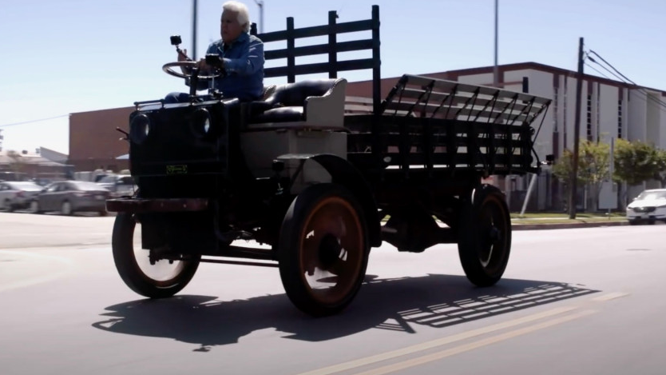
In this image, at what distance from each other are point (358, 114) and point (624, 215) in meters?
40.2

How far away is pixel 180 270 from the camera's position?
8856mm

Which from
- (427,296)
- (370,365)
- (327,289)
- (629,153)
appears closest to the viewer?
(370,365)

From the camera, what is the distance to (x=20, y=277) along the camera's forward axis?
35.8ft

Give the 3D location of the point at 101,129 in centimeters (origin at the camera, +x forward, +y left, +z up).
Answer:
(6436, 1724, 435)

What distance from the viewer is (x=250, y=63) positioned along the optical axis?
7856 mm

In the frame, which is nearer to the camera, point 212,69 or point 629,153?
point 212,69

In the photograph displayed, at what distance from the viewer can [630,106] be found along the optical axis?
5684 cm

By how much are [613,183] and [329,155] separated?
157 ft

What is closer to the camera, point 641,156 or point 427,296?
point 427,296

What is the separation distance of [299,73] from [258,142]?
2184 millimetres

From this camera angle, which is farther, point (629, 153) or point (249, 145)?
point (629, 153)

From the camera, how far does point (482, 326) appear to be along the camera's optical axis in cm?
732

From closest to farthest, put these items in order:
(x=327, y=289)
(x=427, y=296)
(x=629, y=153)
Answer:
(x=327, y=289) → (x=427, y=296) → (x=629, y=153)

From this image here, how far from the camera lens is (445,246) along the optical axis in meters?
17.0

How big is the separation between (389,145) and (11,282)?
504cm

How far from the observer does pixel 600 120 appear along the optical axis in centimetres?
5323

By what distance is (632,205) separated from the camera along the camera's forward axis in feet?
118

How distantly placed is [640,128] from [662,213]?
77.1 ft

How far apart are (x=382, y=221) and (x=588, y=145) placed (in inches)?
1449

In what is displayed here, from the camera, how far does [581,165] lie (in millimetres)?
43940

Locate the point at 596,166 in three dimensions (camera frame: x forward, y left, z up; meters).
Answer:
(44.27, -13.37, 1.05)

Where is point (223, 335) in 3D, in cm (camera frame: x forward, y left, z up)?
(680, 85, -116)
